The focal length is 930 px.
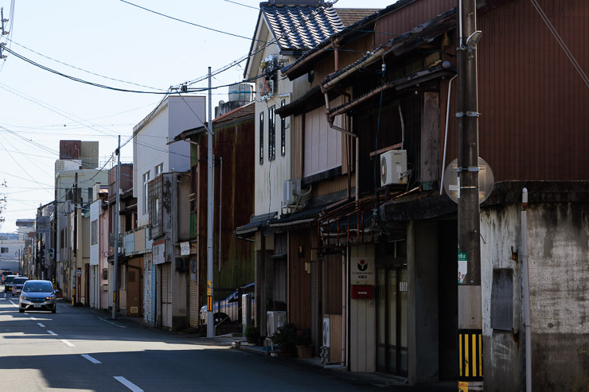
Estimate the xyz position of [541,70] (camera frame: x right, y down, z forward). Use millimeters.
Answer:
(4400, -2244, 16807)

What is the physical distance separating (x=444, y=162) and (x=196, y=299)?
2526 cm

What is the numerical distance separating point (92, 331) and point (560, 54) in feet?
79.9

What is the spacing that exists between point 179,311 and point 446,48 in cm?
2803

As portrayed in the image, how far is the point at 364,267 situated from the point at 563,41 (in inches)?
285

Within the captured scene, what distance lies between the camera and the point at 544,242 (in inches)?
538

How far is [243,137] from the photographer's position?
127 ft

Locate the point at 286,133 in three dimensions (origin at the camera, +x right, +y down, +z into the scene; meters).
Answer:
(-0.22, -1.82, 27.33)

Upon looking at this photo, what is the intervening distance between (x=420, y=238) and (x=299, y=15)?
1293 centimetres

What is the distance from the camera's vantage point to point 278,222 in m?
25.1

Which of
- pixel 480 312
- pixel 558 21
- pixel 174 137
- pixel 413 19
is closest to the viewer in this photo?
pixel 480 312

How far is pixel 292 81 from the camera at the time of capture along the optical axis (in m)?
26.9

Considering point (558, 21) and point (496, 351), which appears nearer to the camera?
point (496, 351)

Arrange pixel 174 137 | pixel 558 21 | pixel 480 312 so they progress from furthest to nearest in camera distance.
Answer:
1. pixel 174 137
2. pixel 558 21
3. pixel 480 312

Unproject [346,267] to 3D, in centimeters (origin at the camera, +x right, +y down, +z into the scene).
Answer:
(122, 168, 2197)

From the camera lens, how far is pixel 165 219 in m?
44.4

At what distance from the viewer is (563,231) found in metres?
13.7

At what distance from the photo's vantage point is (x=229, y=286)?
1539 inches

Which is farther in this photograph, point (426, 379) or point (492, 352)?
point (426, 379)

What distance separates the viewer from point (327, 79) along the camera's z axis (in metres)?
21.3

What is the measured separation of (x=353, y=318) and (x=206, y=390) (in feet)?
21.6

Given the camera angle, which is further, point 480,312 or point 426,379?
point 426,379

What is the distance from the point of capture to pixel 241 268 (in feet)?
128
